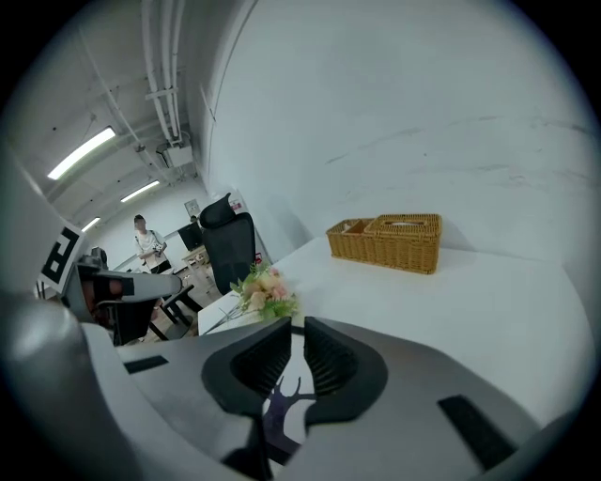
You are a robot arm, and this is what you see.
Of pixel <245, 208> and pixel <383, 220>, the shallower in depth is pixel <383, 220>.
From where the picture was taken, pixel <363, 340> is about 68 mm away.
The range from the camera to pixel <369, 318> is 222 mm.
